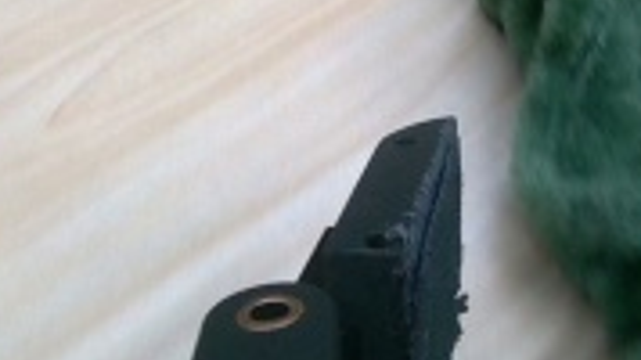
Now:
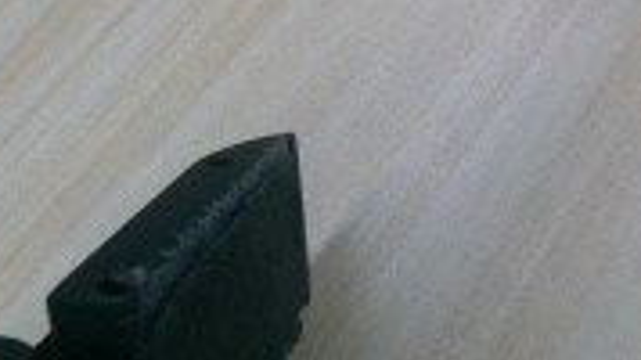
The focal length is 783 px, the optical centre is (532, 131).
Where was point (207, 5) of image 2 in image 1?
out of view
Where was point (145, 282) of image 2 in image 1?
on the gripper
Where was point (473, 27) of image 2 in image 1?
out of view
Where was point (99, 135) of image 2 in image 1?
out of view
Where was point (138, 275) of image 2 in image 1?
on the gripper
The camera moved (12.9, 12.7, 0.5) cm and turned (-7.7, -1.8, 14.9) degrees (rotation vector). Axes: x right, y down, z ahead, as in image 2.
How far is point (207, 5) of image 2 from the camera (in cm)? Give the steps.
In image 1: out of view, so can't triangulate
Depth by eye ≈ 12.4 cm
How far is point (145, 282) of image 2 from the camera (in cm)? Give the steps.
In image 1: it moves with the camera, so can't triangulate
Depth by eye ≈ 6.1 cm
